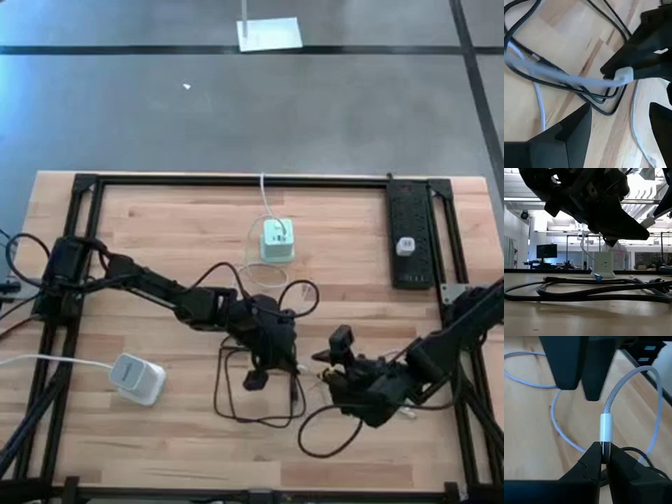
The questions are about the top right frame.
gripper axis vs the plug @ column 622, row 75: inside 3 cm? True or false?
true
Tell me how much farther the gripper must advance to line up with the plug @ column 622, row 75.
2.5 cm
